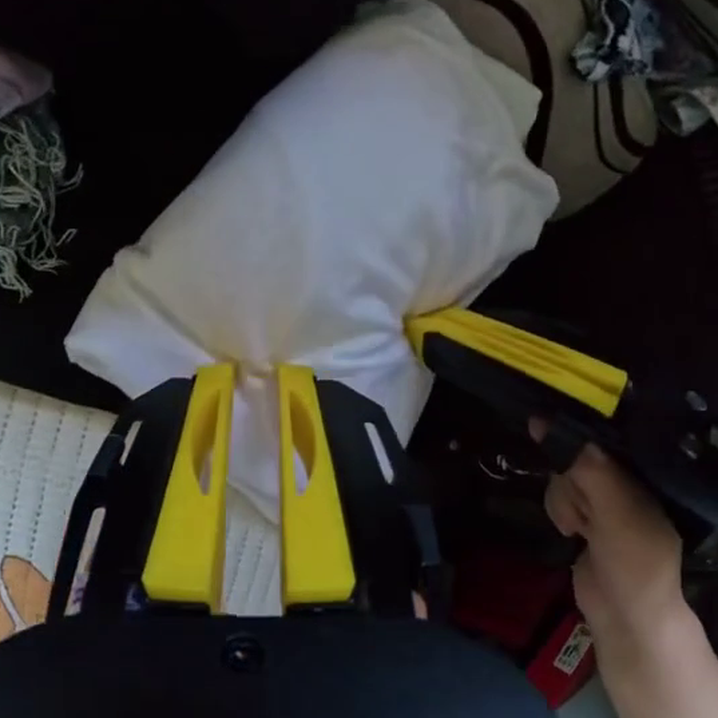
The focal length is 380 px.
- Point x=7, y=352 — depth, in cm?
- 13.8 centimeters.
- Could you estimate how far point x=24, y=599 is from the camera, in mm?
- 127 millimeters.
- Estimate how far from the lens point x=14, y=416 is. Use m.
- 0.137 meters.
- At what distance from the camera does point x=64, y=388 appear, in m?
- 0.159 meters.
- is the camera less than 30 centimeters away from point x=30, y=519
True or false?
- True.
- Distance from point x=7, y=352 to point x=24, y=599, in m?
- 0.148 meters.
